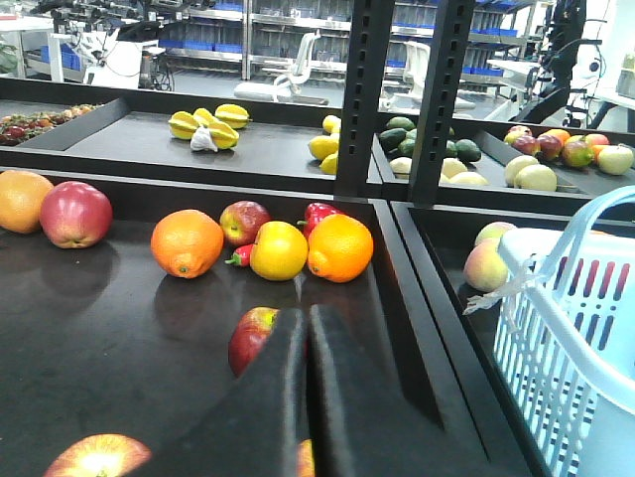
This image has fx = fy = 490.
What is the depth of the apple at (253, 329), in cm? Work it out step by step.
Real size ≈ 6.4 cm
Edges: (231, 367), (267, 307)
Size in the image = √((267 - 231)² + (367 - 307)²) = 70 px
Depth = focal length · real size / size in the image = 490 · 6.4 / 70 = 44.8 cm
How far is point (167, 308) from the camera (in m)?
0.61
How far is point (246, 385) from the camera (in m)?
0.08
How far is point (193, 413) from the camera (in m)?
0.45
